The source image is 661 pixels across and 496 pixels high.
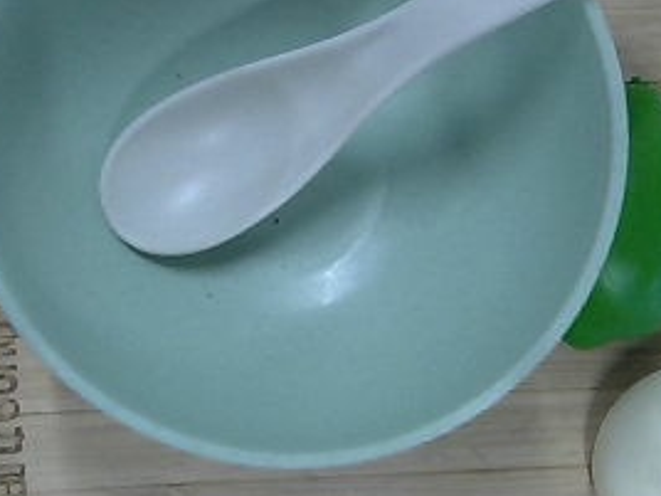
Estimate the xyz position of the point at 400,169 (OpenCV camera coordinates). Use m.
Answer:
(0.017, -0.019, 0.281)

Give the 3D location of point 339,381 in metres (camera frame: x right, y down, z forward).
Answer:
(0.002, 0.029, 0.251)

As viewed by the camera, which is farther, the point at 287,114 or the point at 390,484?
the point at 390,484

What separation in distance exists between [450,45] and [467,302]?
5.7cm

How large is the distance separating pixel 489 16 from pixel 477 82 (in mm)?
37

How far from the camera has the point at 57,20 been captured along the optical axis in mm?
243

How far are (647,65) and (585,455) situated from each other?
0.381 feet

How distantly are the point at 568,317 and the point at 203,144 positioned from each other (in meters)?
0.092

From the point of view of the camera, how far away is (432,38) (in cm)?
23.8

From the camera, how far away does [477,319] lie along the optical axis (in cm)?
24.8

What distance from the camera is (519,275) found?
24.8 centimetres

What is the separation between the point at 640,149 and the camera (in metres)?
0.298

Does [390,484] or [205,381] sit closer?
[205,381]

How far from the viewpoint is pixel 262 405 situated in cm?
24.2

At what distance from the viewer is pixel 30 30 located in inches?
9.27

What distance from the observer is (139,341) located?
0.249 metres

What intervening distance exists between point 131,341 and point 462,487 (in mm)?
130

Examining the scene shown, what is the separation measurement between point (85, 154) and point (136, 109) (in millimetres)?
18

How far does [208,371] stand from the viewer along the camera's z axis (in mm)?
252

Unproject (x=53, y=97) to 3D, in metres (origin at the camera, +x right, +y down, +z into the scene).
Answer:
(-0.062, -0.034, 0.250)
